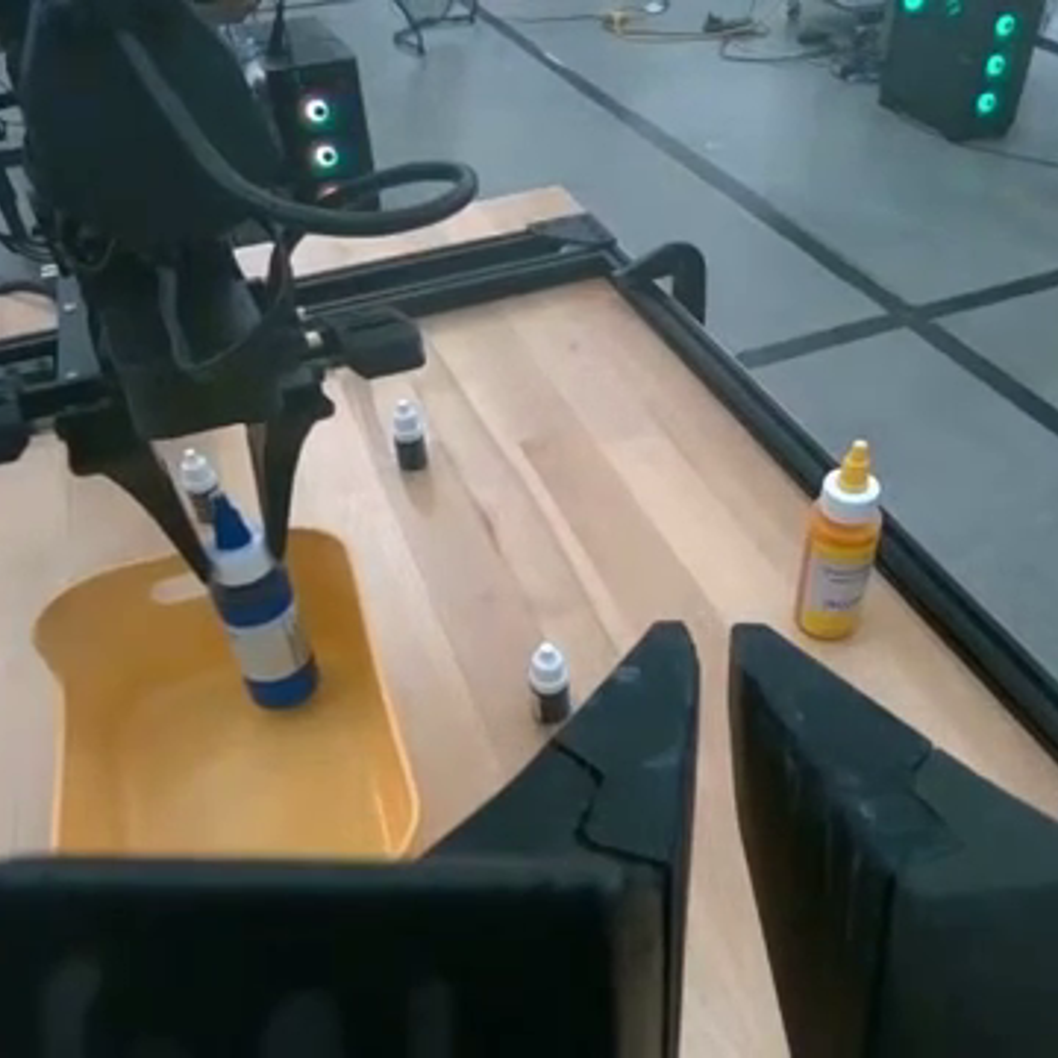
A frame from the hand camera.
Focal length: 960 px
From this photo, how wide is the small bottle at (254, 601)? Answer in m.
About 0.031 m, judging by the image.
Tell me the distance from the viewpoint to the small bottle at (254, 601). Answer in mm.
The small bottle at (254, 601) sits about 419 mm away.
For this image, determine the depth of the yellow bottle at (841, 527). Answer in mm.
It's roughly 465 mm from the lens.
